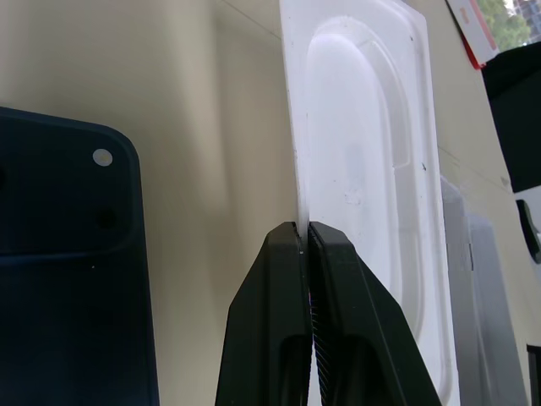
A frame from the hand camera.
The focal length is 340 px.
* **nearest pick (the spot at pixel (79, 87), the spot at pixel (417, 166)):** the spot at pixel (79, 87)
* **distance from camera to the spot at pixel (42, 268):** 10 cm
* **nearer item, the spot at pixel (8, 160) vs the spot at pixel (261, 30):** the spot at pixel (8, 160)
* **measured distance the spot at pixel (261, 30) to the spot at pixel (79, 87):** 11 cm
